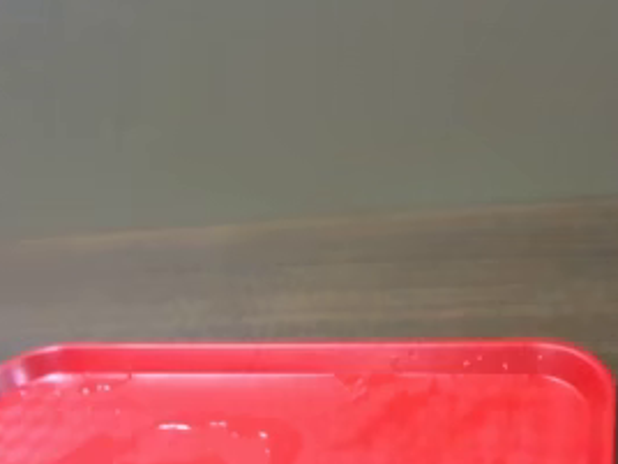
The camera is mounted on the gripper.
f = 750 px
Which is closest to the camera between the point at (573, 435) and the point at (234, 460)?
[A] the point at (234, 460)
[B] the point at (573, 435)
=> [B]
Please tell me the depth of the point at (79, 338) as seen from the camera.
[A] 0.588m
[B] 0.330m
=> [A]
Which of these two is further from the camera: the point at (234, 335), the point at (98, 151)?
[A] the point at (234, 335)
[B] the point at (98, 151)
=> [B]
